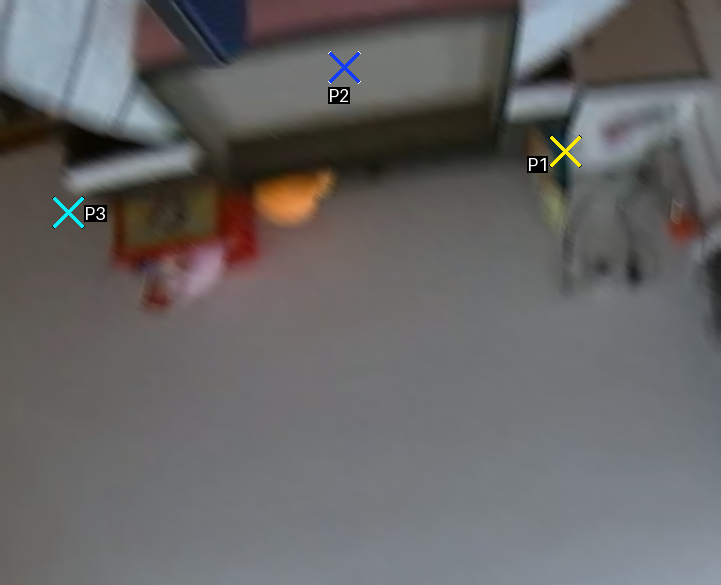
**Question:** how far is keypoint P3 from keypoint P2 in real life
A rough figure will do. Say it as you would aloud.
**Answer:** One hundred forty-five centimetres

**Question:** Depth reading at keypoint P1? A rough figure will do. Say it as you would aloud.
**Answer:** One hundred thirty-two centimetres

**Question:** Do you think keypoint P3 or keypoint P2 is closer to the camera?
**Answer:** Keypoint P2

